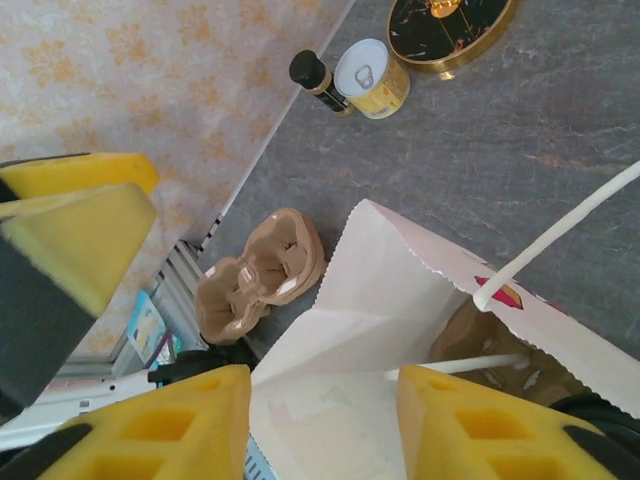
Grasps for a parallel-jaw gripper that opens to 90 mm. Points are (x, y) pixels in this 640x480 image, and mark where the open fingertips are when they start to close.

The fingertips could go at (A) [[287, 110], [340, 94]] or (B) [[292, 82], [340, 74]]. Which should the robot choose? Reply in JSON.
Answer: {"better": "B", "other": "misses"}

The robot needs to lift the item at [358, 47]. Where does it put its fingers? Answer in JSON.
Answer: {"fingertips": [[310, 103], [329, 52]]}

